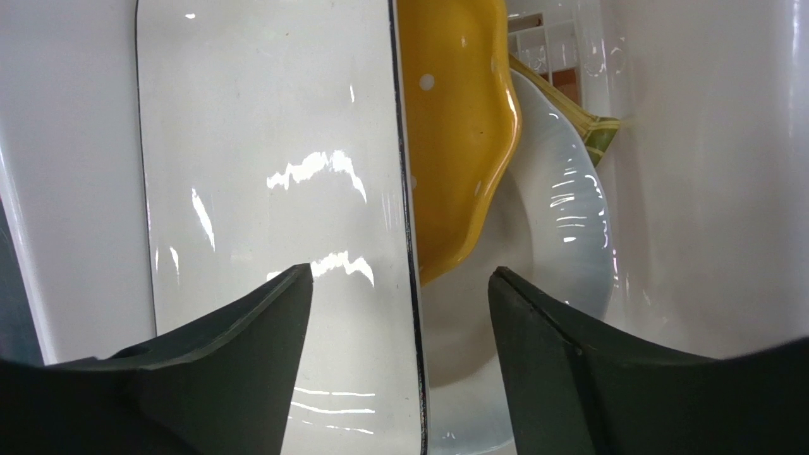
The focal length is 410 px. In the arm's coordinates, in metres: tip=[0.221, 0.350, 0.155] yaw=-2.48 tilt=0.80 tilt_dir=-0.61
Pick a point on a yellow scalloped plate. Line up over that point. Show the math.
Yellow scalloped plate: at (455, 122)
Spot straight below the gripper: (416, 258)
Error right in the picture ≈ 0.016 m
Error up in the picture ≈ 0.056 m
Picture right, in the arm's axes = (cos(yaw), sin(yaw)) = (cos(-2.48), sin(-2.48)) = (-0.789, -0.614)
Picture up, in the arm's axes = (-sin(yaw), cos(yaw)) = (0.614, -0.789)
Move = error right × picture right + error up × picture up = 0.016 × (-0.789, -0.614) + 0.056 × (0.614, -0.789) = (0.022, -0.054) m
Goal = tip + move = (0.221, 0.350) + (0.022, -0.054) = (0.243, 0.296) m
Length of the move = √(0.022² + (-0.054)²) = 0.058 m
Lined up already (within 0.02 m)? 0.058 ≥ 0.02, so no
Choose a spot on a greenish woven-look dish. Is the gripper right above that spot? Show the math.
Greenish woven-look dish: at (598, 132)
Spot straight below the gripper: (416, 258)
Error right in the picture ≈ 0.077 m
Error up in the picture ≈ 0.055 m
Picture right, in the arm's axes = (cos(yaw), sin(yaw)) = (cos(-2.48), sin(-2.48)) = (-0.789, -0.614)
Picture up, in the arm's axes = (-sin(yaw), cos(yaw)) = (0.614, -0.789)
Move = error right × picture right + error up × picture up = 0.077 × (-0.789, -0.614) + 0.055 × (0.614, -0.789) = (-0.027, -0.091) m
Goal = tip + move = (0.221, 0.350) + (-0.027, -0.091) = (0.194, 0.259) m
Length of the move = √((-0.027)² + (-0.091)²) = 0.095 m
Lined up (within 0.02 m)? 0.095 ≥ 0.02, so no
